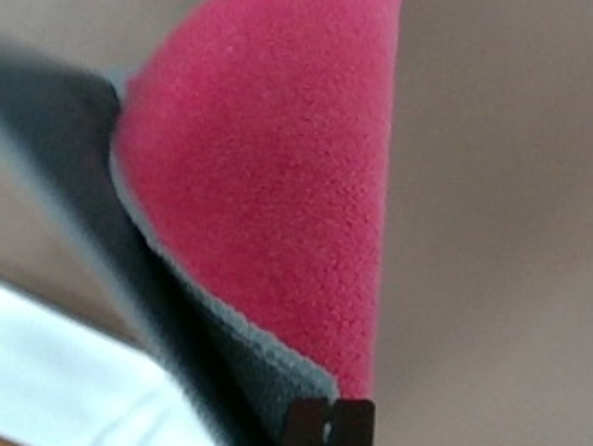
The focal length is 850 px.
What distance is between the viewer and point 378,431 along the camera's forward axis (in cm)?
59.8

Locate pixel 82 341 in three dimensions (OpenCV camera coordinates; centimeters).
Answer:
(-12.5, 6.8, 52.7)

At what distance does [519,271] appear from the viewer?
567 millimetres

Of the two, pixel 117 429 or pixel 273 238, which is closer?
pixel 273 238

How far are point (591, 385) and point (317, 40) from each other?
455 millimetres

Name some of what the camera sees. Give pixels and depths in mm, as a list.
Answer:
- cloth [277,161]: 224 mm

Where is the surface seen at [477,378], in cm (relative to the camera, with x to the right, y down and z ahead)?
(12.7, 10.7, 59.6)

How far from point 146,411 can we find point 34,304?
10.0 centimetres

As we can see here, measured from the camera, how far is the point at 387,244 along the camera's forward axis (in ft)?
1.781

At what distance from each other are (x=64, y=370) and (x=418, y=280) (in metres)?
0.223

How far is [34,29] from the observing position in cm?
45.8

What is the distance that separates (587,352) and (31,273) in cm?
37.6

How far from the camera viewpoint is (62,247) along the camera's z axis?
20.07 inches

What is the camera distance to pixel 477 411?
1.993 feet

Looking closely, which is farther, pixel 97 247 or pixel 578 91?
pixel 578 91

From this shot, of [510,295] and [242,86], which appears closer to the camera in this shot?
[242,86]

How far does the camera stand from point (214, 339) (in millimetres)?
191

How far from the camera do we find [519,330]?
0.586 meters
